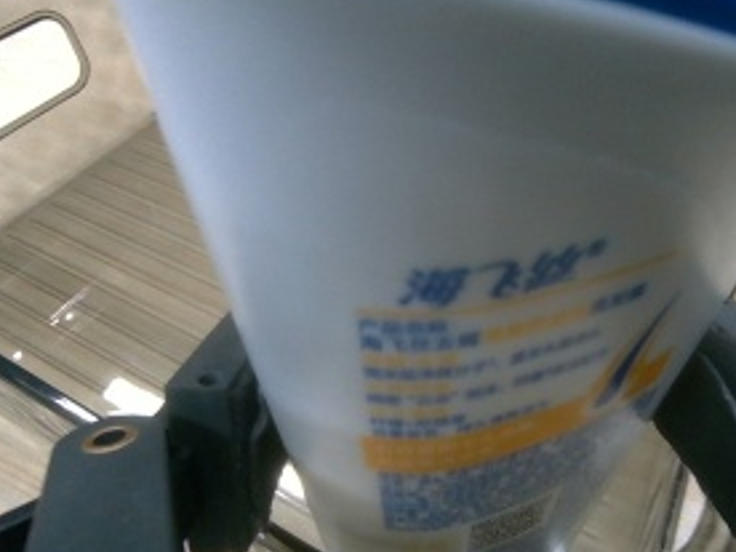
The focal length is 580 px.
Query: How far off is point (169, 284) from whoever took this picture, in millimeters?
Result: 219 mm, roughly.
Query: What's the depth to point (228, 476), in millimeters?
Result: Somewhere near 72 mm.
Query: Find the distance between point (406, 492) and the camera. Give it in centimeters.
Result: Estimated at 6.4 cm.
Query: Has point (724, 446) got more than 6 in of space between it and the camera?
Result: nope
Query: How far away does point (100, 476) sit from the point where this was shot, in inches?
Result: 2.4 in, roughly.
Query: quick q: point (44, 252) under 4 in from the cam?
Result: nope
